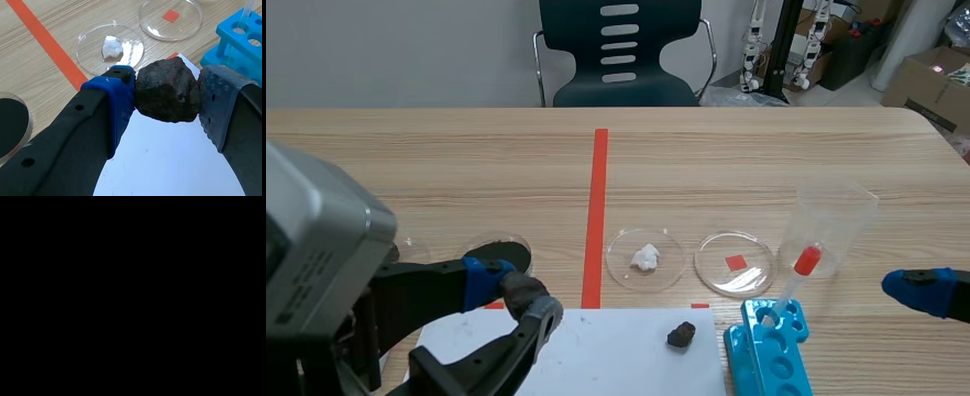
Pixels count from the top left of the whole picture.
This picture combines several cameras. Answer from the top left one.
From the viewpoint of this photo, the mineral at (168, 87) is 5.0 inches away.
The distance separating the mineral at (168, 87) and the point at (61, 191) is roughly 2.6 inches.
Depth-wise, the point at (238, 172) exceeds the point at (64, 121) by 0.8 inches.
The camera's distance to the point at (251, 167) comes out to 4.2 inches.
